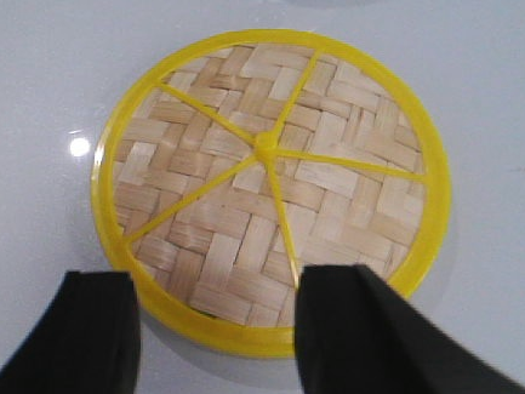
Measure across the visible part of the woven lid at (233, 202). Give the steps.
Real span: about 21.9 cm
Endpoints: (112, 264), (421, 107)
Apparent span = sqrt((421 - 112)^2 + (264 - 107)^2) = 347 px
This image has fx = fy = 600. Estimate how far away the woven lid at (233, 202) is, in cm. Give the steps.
Depth = focal length * real span / apparent span = 600 * 21.9 / 347 = 37.9 cm
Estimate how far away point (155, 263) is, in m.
0.345
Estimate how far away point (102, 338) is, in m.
0.088
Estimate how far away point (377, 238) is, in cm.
34.2
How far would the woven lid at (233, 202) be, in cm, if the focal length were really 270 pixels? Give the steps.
Depth = focal length * real span / apparent span = 270 * 21.9 / 347 = 17.0 cm
